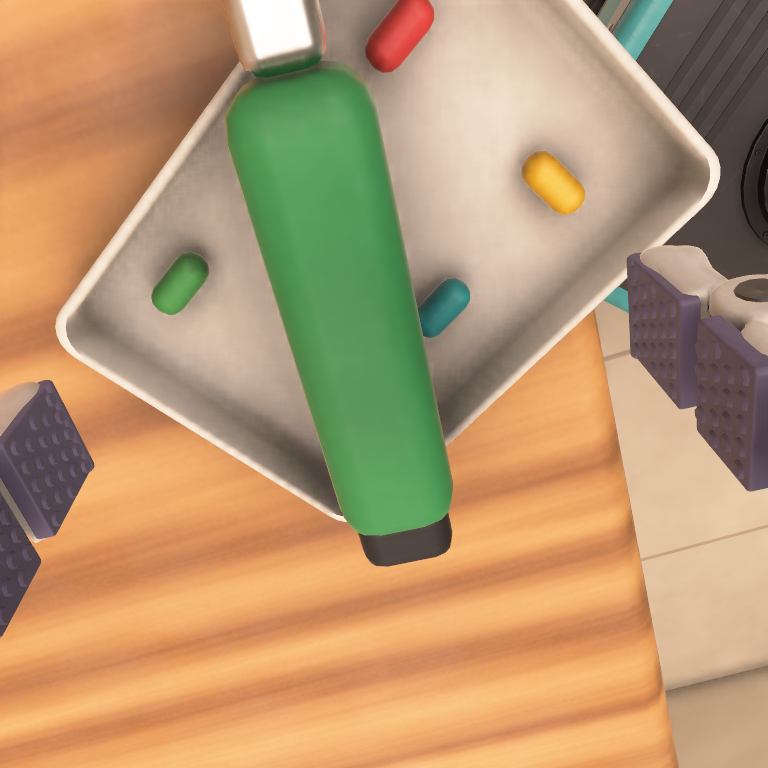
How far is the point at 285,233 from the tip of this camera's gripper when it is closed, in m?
0.030

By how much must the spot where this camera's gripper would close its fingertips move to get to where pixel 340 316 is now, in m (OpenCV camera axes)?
(-0.002, -0.011, 0.011)

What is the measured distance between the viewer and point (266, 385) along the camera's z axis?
0.229 m

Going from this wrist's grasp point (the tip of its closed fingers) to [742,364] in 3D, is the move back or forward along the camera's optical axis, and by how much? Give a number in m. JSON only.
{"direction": "back", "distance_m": 0.047}

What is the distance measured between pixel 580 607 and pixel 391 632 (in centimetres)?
7.7

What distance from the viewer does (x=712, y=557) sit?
4.473ft

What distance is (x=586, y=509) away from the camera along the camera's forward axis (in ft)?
0.873

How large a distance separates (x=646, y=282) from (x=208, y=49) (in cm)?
12.4

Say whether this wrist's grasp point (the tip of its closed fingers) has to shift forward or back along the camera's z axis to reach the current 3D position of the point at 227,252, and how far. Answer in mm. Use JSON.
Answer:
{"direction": "forward", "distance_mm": 57}

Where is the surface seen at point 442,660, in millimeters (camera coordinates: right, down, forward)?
(24, 115, 302)

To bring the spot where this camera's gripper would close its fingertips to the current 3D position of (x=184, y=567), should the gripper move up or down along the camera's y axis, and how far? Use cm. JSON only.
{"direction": "down", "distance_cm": 7.2}

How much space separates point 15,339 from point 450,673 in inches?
8.41

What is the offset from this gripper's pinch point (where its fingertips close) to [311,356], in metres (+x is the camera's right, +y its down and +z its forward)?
(-0.009, -0.002, 0.017)

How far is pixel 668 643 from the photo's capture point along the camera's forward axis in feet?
4.845

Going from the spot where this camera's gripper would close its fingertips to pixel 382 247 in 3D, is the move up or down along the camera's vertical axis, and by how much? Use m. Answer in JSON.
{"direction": "up", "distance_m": 0.025}

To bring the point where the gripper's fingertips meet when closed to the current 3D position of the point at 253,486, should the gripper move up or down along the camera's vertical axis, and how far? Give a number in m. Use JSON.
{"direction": "down", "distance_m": 0.040}

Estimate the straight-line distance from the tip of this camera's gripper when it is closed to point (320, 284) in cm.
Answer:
2.0

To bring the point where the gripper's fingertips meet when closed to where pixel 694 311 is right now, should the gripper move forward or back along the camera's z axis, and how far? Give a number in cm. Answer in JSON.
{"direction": "back", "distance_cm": 2.9}

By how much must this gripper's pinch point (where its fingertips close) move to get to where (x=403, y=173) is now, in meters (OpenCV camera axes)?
(0.013, -0.054, 0.049)

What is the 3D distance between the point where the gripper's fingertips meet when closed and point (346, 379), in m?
0.020
